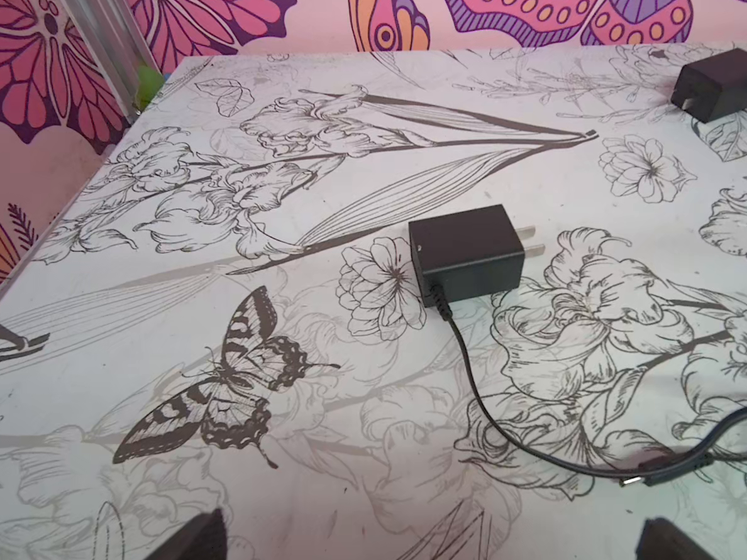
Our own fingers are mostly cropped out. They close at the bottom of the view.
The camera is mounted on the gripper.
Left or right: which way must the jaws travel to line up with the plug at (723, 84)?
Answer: For alignment with the plug at (723, 84), the direction of travel is right.
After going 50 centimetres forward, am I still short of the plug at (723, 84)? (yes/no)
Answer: No.
